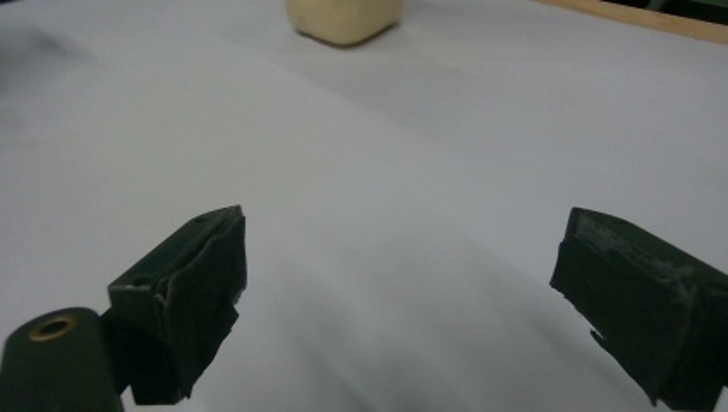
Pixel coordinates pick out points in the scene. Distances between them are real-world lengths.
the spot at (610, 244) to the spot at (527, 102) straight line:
19.5 cm.
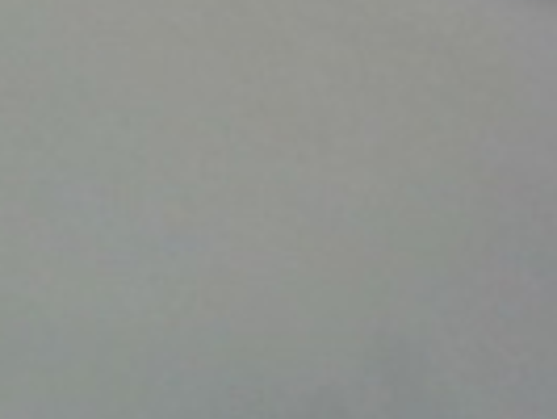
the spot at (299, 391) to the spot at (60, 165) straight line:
7.9 cm.
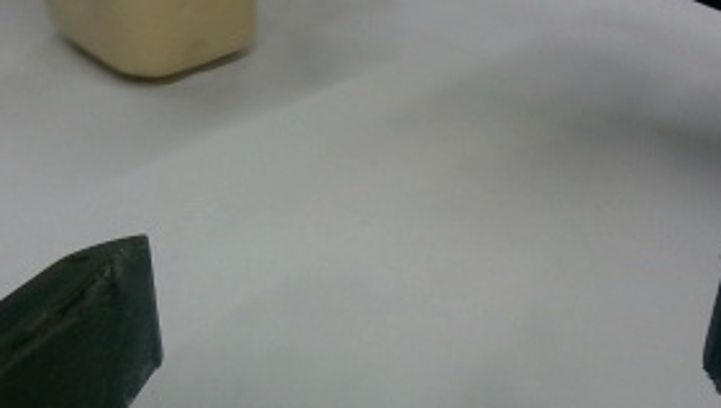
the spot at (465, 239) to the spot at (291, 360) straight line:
9.0 cm.
